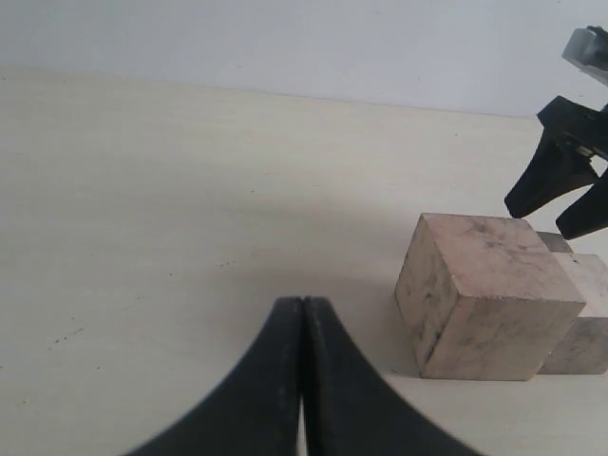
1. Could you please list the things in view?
Pinkish-brown blocks, black gripper fingers, a dark pointed shape, a pale surface
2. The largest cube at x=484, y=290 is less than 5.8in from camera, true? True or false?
false
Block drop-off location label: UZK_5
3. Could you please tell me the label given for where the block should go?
UZK_5
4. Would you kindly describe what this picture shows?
A pale, wood-like surface holds pinkish-brown blocks on the right, with black pointed gripper fingers reaching in from the right edge and a dark, blurry pointed shape at the bottom.
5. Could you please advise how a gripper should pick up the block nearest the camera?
Grip two opposite sides firmly.
